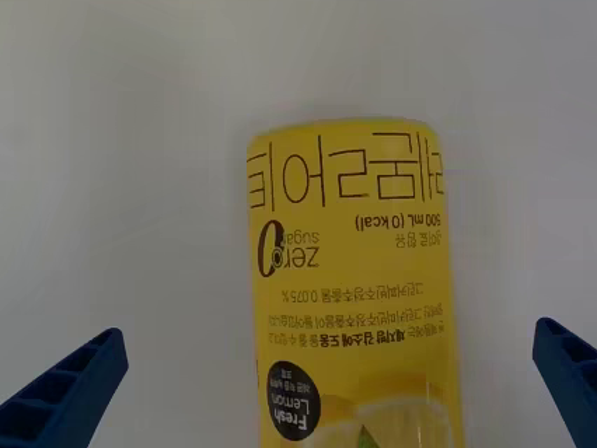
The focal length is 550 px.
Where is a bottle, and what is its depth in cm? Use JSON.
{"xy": [356, 350], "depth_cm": 14.7}
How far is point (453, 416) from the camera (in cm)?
15.7
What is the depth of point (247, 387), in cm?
20.3
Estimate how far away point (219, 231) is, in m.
0.212
